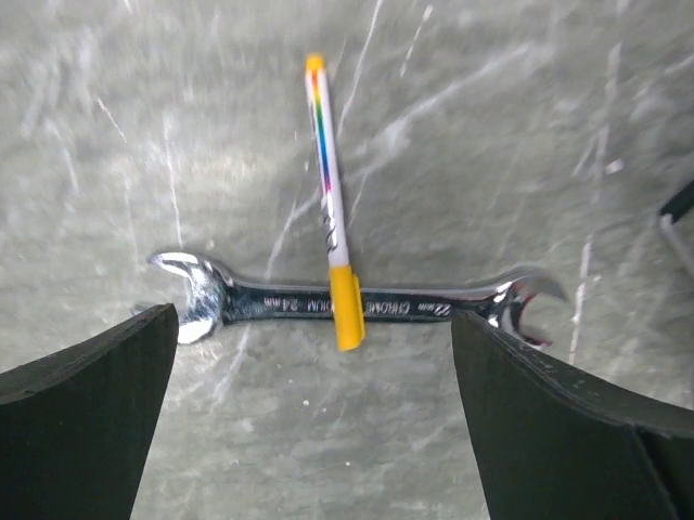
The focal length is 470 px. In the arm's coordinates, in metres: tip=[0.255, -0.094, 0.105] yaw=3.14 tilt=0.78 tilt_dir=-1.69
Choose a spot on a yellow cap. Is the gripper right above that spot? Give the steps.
Yellow cap: pixel (343, 281)
Where the gripper would land: (301, 276)
Offset right in the picture ≈ 0.020 m
Offset up in the picture ≈ 0.000 m
Picture right, in the arm's axes = (cos(yaw), sin(yaw)) = (cos(3.14), sin(3.14)) = (-1.000, 0.002)
Picture up, in the arm's axes = (-sin(yaw), cos(yaw)) = (-0.002, -1.000)
Move = offset right × picture right + offset up × picture up = 0.020 × (-1.000, 0.002) + 0.000 × (-0.002, -1.000) = (-0.020, 0.000) m
New position = tip + move = (0.255, -0.094) + (-0.020, 0.000) = (0.235, -0.094) m
Distance to move = √((-0.020)² + 0.000²) = 0.02000 m
Lined up (within 0.02 m)? 0.02000 ≥ 0.02, so no
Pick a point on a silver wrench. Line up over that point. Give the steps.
Silver wrench: pixel (228, 300)
Where the gripper would land: (301, 276)
Offset right in the picture ≈ -0.037 m
Offset up in the picture ≈ -0.011 m
Picture right, in the arm's axes = (cos(yaw), sin(yaw)) = (cos(3.14), sin(3.14)) = (-1.000, 0.002)
Picture up, in the arm's axes = (-sin(yaw), cos(yaw)) = (-0.002, -1.000)
Move = offset right × picture right + offset up × picture up = -0.037 × (-1.000, 0.002) + (-0.011) × (-0.002, -1.000) = (0.037, 0.011) m
New position = tip + move = (0.255, -0.094) + (0.037, 0.011) = (0.292, -0.083) m
Distance to move = √(0.037² + 0.011²) = 0.039 m
Lined up to begin with (within 0.02 m)? 0.039 ≥ 0.02, so no
